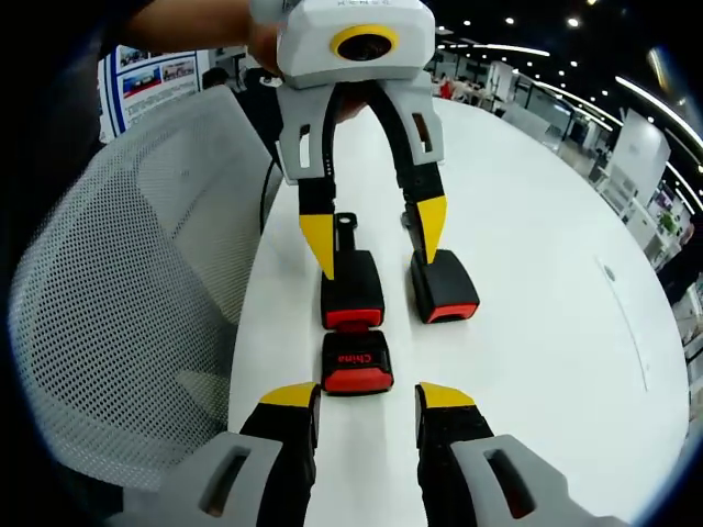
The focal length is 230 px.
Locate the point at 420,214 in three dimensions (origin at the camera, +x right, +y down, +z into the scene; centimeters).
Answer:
(4.2, -4.0, 15.2)

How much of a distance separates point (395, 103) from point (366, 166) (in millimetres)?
287

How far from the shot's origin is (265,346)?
185mm

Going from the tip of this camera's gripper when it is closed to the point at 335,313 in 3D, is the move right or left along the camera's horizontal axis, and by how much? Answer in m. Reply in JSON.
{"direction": "left", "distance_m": 0.022}

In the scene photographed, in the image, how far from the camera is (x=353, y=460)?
13.1cm

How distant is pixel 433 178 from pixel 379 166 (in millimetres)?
289

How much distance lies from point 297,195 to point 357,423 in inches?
11.81

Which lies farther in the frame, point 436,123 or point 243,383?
point 243,383

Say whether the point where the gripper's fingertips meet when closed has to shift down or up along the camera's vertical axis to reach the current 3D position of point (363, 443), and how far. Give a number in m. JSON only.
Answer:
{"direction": "down", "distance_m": 0.066}

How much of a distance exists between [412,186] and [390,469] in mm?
206

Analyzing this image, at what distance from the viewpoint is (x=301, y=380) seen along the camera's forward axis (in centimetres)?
17.0

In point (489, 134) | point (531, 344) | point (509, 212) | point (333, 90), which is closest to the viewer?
point (333, 90)

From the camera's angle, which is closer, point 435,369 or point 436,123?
point 436,123

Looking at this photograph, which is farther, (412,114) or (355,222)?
(355,222)

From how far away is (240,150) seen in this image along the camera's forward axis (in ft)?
0.892

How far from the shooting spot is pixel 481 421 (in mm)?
68

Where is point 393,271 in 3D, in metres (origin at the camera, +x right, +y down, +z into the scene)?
(0.037, -0.001, 0.244)

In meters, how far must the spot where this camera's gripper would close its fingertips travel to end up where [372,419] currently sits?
0.059

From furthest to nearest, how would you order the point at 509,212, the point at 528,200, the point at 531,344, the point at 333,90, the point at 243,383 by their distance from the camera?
1. the point at 528,200
2. the point at 509,212
3. the point at 531,344
4. the point at 243,383
5. the point at 333,90

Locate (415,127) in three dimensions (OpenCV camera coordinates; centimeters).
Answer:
(3.7, -9.4, 12.7)

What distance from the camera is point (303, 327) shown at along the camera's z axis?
0.199 meters

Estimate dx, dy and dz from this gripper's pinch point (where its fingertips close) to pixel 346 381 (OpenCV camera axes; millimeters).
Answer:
(-13, 13, 22)

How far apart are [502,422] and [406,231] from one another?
24.1cm

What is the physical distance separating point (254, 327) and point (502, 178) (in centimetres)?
55.1

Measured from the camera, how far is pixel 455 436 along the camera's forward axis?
6.3 cm

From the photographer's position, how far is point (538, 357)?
0.181m

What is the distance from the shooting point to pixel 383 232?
0.281 meters
